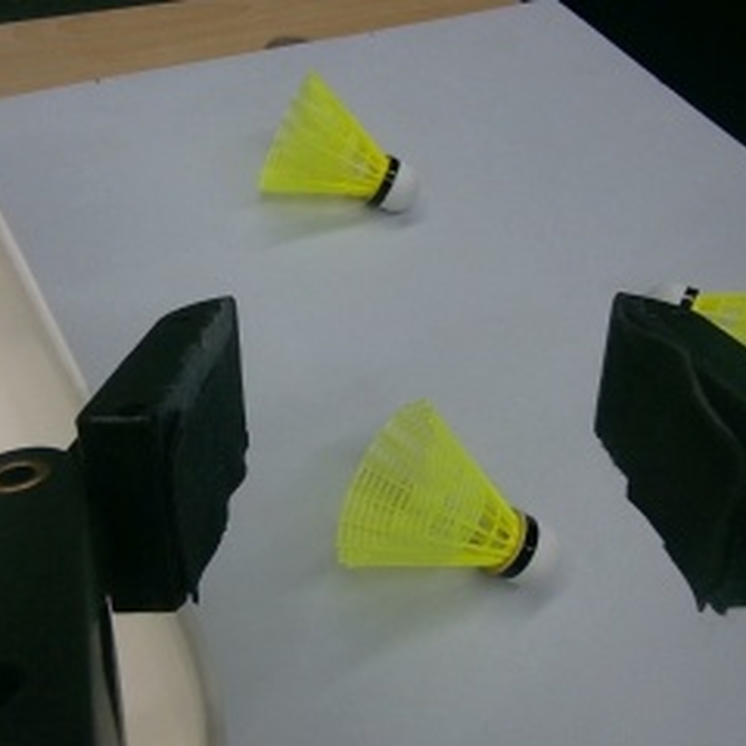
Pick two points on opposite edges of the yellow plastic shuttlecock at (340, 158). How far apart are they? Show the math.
Physical span ~ 8.2 cm
Endpoints: (280, 128), (416, 196)
Span in the image = sqrt((416 - 280)**2 + (196 - 128)**2) = 152 px
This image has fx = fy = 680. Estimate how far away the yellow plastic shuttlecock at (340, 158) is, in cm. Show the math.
Distance from the camera = focal length * physical span / span in the image = 680 * 8.2 / 152 = 36.7 cm
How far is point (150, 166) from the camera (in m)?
0.352
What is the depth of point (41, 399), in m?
0.260
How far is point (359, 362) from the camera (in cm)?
31.0
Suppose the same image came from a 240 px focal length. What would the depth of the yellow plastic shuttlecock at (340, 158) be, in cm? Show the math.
Distance from the camera = focal length * physical span / span in the image = 240 * 8.2 / 152 = 12.9 cm
